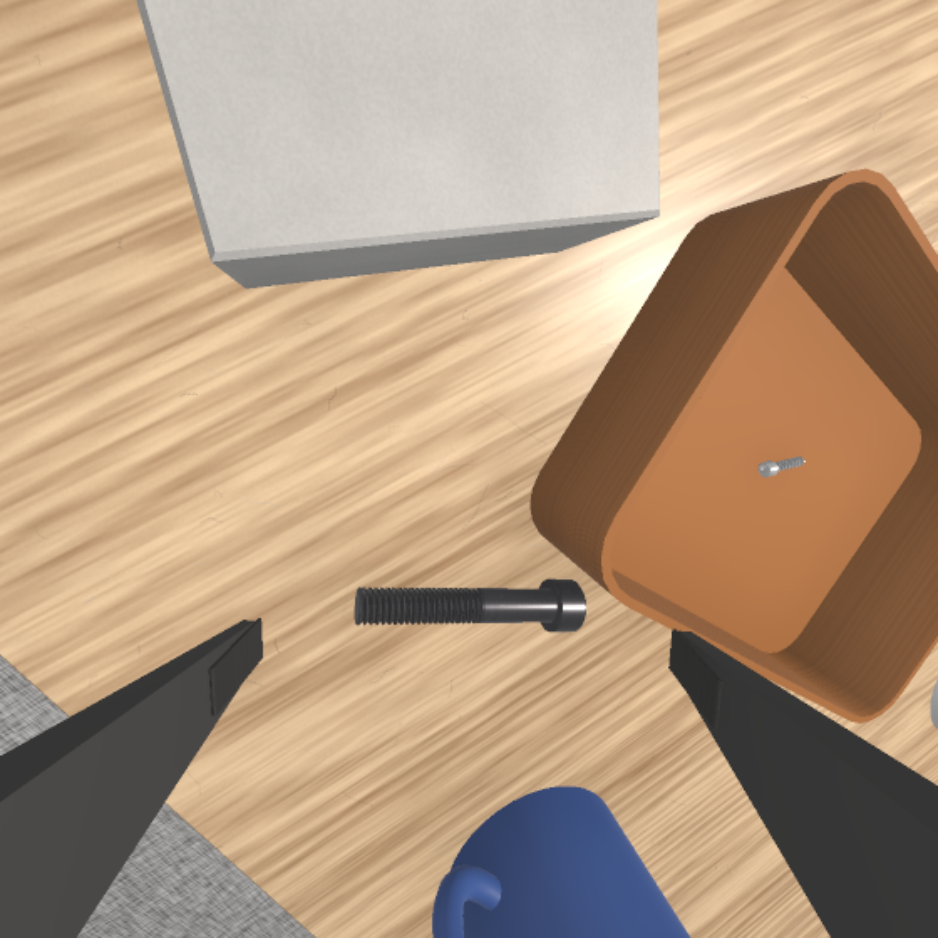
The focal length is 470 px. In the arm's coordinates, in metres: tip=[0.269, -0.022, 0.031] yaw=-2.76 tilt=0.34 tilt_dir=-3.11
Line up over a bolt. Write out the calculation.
Bolt: pixel (476, 605)
Going straight down, the gripper lands at: (425, 563)
Gap right in the image: about 0.014 m
Gap up in the image: about -0.011 m
Image right, in the arm's axes = (cos(yaw), sin(yaw)) = (cos(-2.76), sin(-2.76)) = (-0.928, -0.372)
Image up, in the arm's axes = (-sin(yaw), cos(yaw)) = (0.372, -0.928)
Move = gap right * image right + gap up * image up = 0.014 * (-0.928, -0.372) + (-0.011) * (0.372, -0.928) = (-0.017, 0.005) m
Goal = tip + move = (0.269, -0.022) + (-0.017, 0.005) = (0.252, -0.017) m
Distance to move = sqrt((-0.017)^2 + 0.005^2) = 0.018 m
Lined up to begin with (within 0.02 m)? 0.018 < 0.02, so yes
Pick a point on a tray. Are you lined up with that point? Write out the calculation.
Tray: pixel (783, 392)
Going straight down, the gripper lands at: (425, 563)
Gap right in the image: about 0.145 m
Gap up in the image: about 0.057 m
Image right, in the arm's axes = (cos(yaw), sin(yaw)) = (cos(-2.76), sin(-2.76)) = (-0.928, -0.372)
Image up, in the arm's axes = (-sin(yaw), cos(yaw)) = (0.372, -0.928)
Move = gap right * image right + gap up * image up = 0.145 * (-0.928, -0.372) + 0.057 * (0.372, -0.928) = (-0.113, -0.107) m
Goal = tip + move = (0.269, -0.022) + (-0.113, -0.107) = (0.156, -0.129) m
Distance to move = sqrt((-0.113)^2 + (-0.107)^2) = 0.156 m
Lined up (within 0.02 m)? 0.156 >= 0.02, so no
